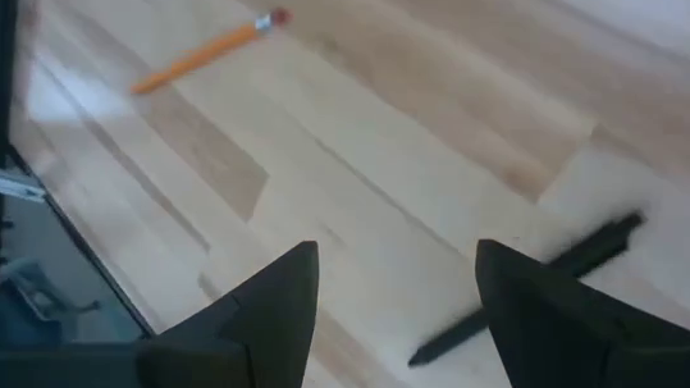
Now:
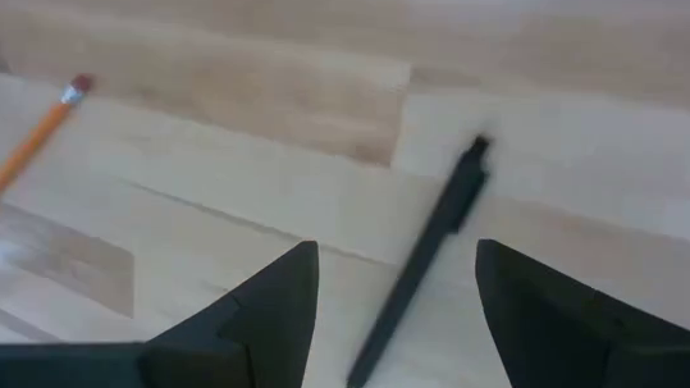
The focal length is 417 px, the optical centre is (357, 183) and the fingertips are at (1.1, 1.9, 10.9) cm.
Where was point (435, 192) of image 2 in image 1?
[566, 241]
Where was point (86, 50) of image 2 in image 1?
out of view
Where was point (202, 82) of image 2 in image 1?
[387, 57]
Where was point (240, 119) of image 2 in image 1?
[409, 103]
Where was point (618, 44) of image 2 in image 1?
out of view
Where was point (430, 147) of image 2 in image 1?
[580, 201]
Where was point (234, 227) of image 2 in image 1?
[369, 193]
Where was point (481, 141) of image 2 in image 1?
[636, 217]
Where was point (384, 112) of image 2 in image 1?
[552, 153]
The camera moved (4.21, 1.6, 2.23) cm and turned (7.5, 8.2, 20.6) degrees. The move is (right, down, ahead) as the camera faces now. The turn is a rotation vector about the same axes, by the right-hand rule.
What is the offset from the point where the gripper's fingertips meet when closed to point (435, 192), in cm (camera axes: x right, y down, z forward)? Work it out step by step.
In image 1: (566, 241)
Lens distortion: small
Corrected for the turn = (566, 241) rotated by (-7.5, -8.2, -20.6) degrees = (515, 227)
Disparity in x = 515 - 435 = 80 px
Pixels from centre = 515 - 357 = 158 px
Depth = (focal length * move right - pixels from centre * move ahead) / disparity = (417 * 4.21 - 158 * 2.23) / 80 = (1755.57 - 352.34) / 80 = 1403.23 / 80 = 17.5 cm
Right of the camera = (x - centre x) * depth / focal length = (435 - 357) * 17.5 / 417 = 3.3 cm
Down from the camera = (y - centre y) * depth / focal length = (192 - 183) * 17.5 / 417 = 0.4 cm
Offset = (right, down, depth) - fingertips = (3.3, 0.4, 17.5) - (1.1, 1.9, 10.9) = (2.2, -1.5, 6.6) cm
Would closing now pinch that exact spot? no
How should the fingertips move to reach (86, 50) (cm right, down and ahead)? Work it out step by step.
In image 1: out of view, so can't triangulate
Depth by eye ~ 22.8 cm
Right of the camera ~ -15.0 cm
Down from the camera ~ -7.3 cm
Offset = (right, down, depth) - fingertips = (-15.0, -7.3, 22.8) - (1.1, 1.9, 10.9) = (-16.1, -9.2, 11.9) cm
Would closing now pinch that exact spot? no
